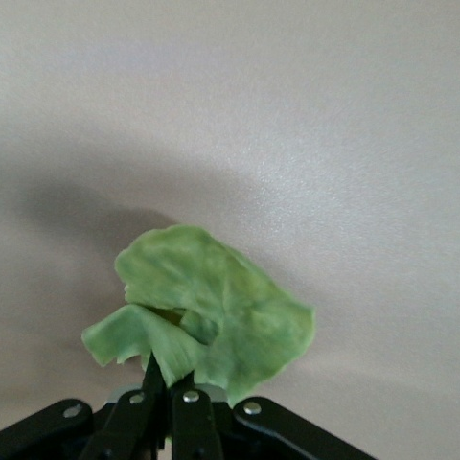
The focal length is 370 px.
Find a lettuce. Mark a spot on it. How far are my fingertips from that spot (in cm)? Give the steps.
Where the fingertips would meet: pixel (173, 366), depth ≈ 16.4 cm
Lettuce: pixel (213, 318), depth ≈ 14.5 cm
Forward = object depth - fingertip depth = 14.5 - 16.4 = -1.9 cm
Right of the fingertips ≈ 1.7 cm
Down from the fingertips ≈ -2.6 cm
Total distance = √(forward² + right² + down²) = √((-1.9)² + 1.7² + (-2.6)²) = 3.6 cm
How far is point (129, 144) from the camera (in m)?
0.165
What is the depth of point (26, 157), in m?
0.166
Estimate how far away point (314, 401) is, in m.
0.179
